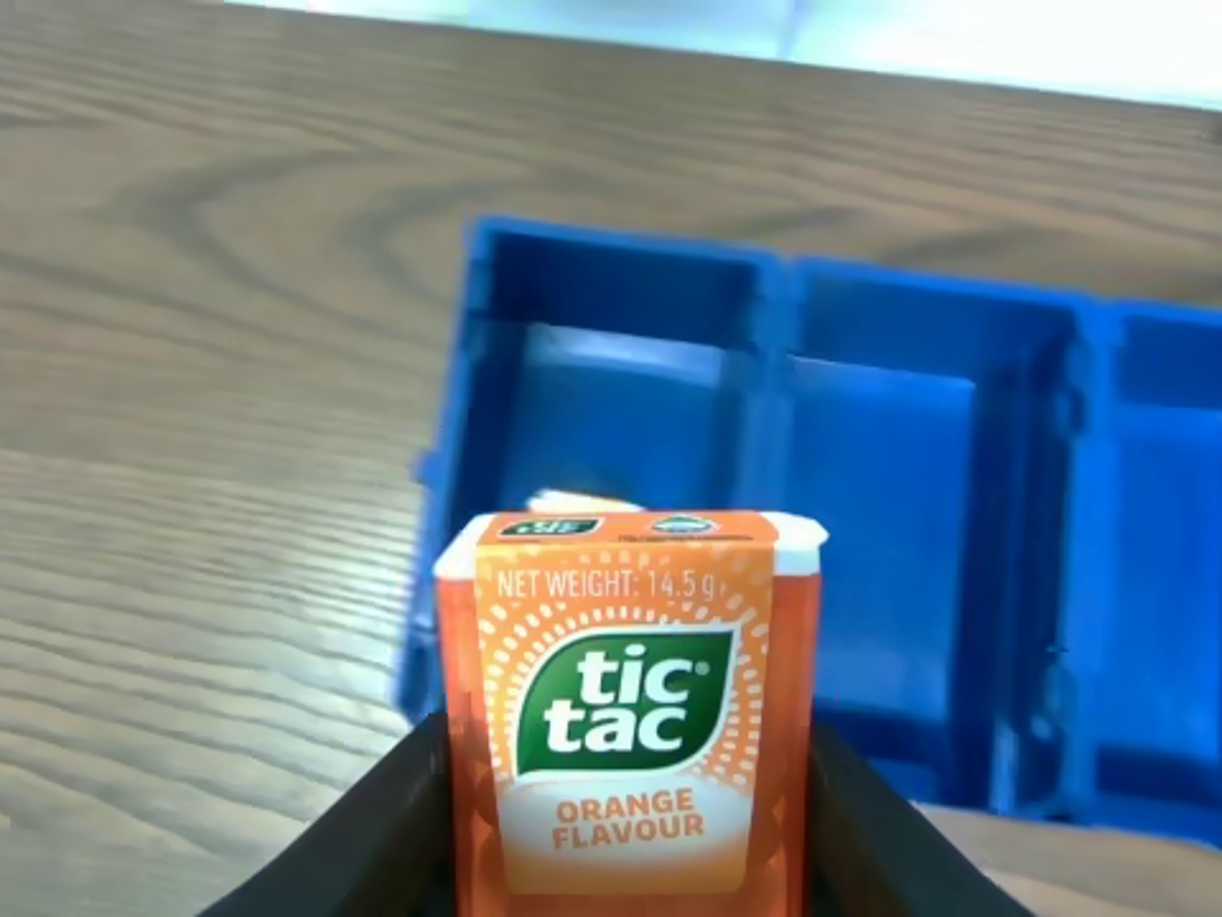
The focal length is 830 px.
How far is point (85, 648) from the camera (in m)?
0.324
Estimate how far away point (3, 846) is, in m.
0.312
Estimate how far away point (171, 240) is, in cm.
35.3
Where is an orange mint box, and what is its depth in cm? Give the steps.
Pixel: (627, 620)
Edges: (449, 714), (808, 714)
Apparent size = 808 - 449 = 359 px
Actual size ~ 3.6 cm
Distance from the camera = focal length * actual size / apparent size = 830 * 3.6 / 359 = 8.3 cm
